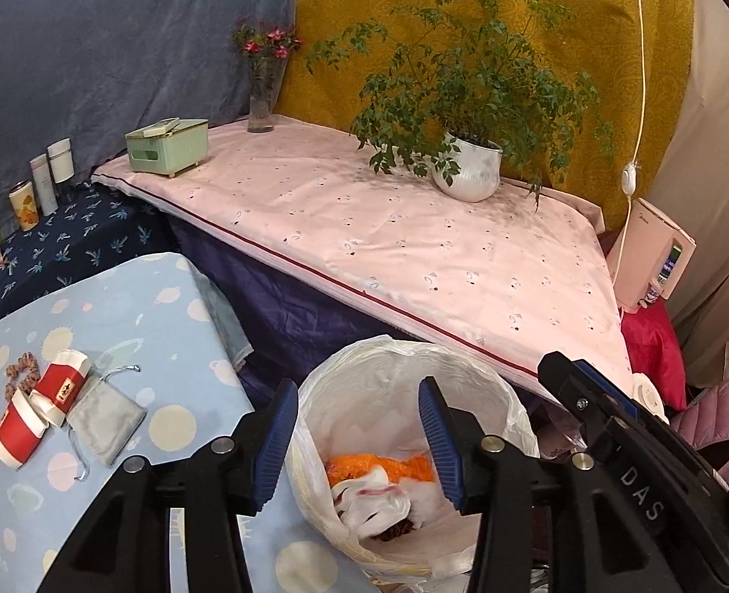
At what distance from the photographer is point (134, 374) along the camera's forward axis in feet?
0.910

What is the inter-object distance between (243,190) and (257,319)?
0.368m

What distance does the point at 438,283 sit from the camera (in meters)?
0.418

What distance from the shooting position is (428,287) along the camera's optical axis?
1.329 feet

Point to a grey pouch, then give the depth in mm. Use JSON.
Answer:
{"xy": [104, 419], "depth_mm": 222}

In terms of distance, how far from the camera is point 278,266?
437 millimetres

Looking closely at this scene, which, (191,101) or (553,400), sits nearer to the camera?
(553,400)

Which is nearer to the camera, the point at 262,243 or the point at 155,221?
the point at 262,243

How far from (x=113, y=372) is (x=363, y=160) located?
2.413 ft

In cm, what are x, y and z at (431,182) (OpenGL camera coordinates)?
(16.6, 28.1, -73.0)

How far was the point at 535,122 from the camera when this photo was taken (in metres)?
0.568

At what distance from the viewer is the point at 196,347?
324 mm

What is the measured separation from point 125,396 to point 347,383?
0.250 meters

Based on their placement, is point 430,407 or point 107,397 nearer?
point 430,407

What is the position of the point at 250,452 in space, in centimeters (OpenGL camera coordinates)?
(-3.1, -4.3, -7.5)

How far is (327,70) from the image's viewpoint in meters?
0.874

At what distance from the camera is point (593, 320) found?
420 millimetres

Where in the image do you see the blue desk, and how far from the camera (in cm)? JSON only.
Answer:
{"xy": [99, 318], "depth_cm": 32.1}

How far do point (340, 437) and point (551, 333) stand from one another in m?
0.324
